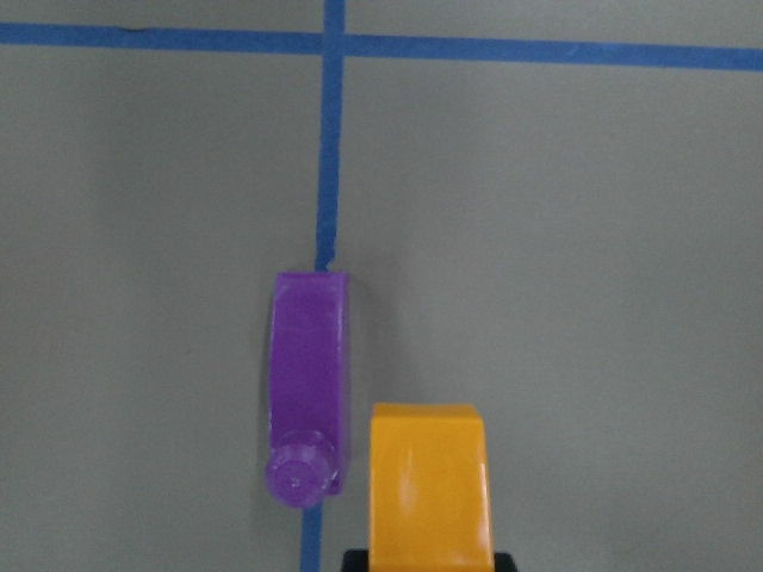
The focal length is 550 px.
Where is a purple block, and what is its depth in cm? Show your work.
Position in the image: (308, 380)
Edges: (307, 273), (307, 507)
Apparent span = 507 - 273 = 234 px
Actual span ~ 9.4 cm
Depth = focal length * actual span / apparent span = 550 * 9.4 / 234 = 22.1 cm
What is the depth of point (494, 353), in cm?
26.4
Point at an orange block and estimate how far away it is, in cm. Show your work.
Position in the image: (430, 489)
Edges: (370, 487), (488, 487)
Apparent span = 488 - 370 = 118 px
Actual span ~ 3.1 cm
Depth = focal length * actual span / apparent span = 550 * 3.1 / 118 = 14.4 cm
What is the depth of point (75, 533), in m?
0.281
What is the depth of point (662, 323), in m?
0.260
